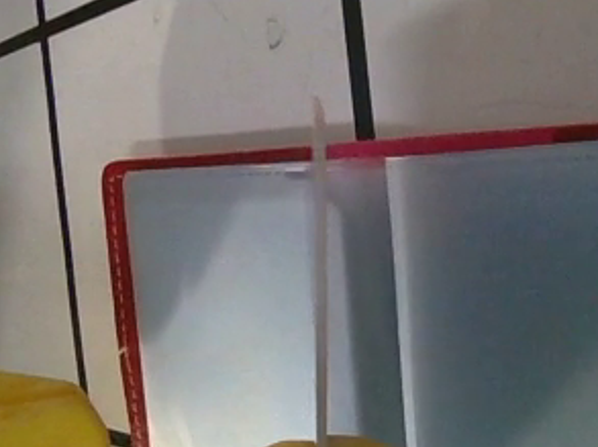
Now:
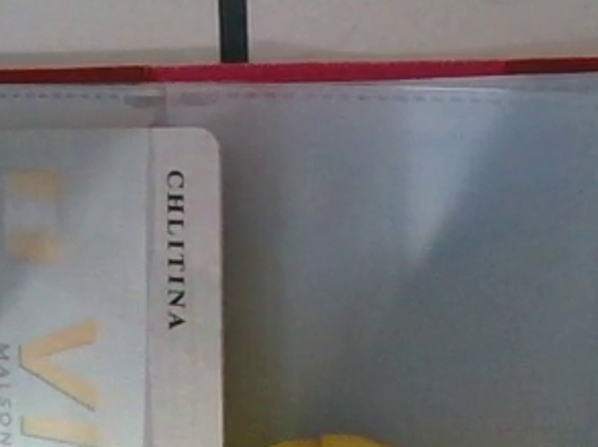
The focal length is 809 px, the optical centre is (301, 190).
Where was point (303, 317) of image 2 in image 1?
[418, 358]
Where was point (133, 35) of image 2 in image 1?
[301, 140]
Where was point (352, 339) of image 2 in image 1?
[453, 377]
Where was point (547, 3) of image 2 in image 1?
[587, 102]
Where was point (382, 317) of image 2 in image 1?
[472, 361]
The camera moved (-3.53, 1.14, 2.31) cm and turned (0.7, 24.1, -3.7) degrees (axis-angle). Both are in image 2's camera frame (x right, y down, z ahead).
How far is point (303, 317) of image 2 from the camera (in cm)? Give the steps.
Match in image 1: (418, 358)
Lens distortion: small
Without the rotation = (418, 358) rotated by (-0.7, -24.1, 3.7) degrees = (59, 370)
Parallax in x = 59 − 303 = -244 px
Pixels from centre = 59 − 301 = -242 px
Depth = (focal length × move right − pixels from centre × move ahead) / parallax = (809 × (-3.53) − (-242) × 2.31) / (-244) = (-2855.77 − (-559.02)) / (-244) = -2296.75 / (-244) = 9.4 cm
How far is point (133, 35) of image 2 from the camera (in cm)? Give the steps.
Match in image 1: (301, 140)
Lens distortion: small
Without the rotation = (301, 140) rotated by (-0.7, -24.1, 3.7) degrees = (-57, 134)
Parallax in x = -57 − 133 = -190 px
Pixels from centre = -57 − 301 = -358 px
Depth = (focal length × move right − pixels from centre × move ahead) / parallax = (809 × (-3.53) − (-358) × 2.31) / (-190) = (-2855.77 − (-826.98)) / (-190) = -2028.79 / (-190) = 10.7 cm
